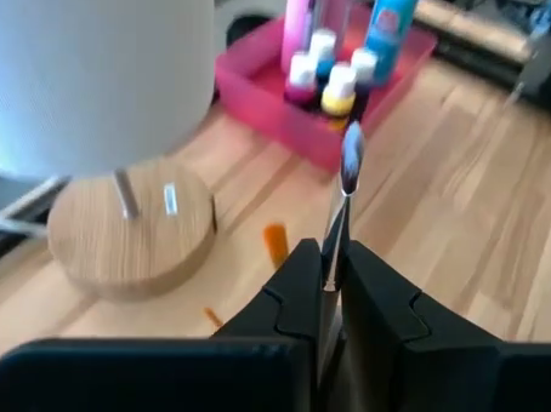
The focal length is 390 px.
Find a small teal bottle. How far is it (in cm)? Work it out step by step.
Position in the image: (381, 40)
Edges: (370, 23), (406, 32)
Apparent size = sqrt((406 - 370)^2 + (32 - 23)^2) = 37 px
Real size ≈ 4.5 cm
Depth = focal length * real size / apparent size = 390 * 4.5 / 37 = 47.4 cm
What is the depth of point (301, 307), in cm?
6.8
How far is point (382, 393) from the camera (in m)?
0.066
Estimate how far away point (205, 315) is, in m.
0.333
